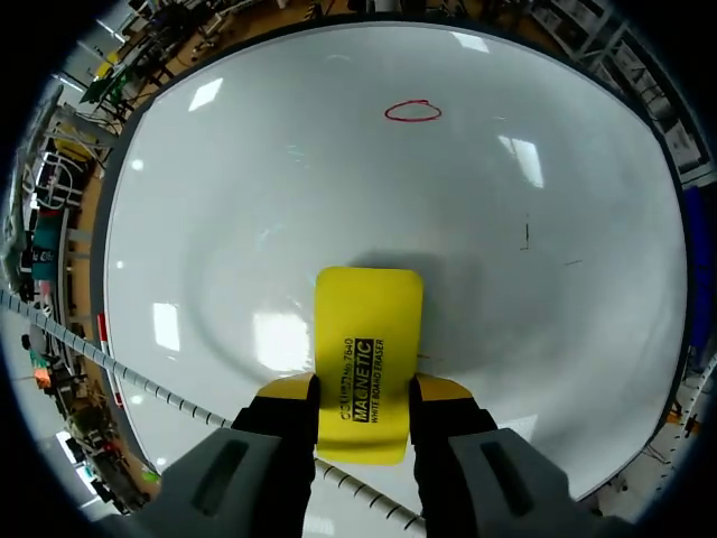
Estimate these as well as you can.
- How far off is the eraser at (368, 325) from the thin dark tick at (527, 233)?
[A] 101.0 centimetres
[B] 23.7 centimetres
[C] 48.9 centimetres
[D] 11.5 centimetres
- D
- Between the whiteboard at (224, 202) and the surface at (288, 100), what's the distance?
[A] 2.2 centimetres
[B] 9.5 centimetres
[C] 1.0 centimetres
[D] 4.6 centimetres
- B
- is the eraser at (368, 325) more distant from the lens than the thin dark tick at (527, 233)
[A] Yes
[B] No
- B
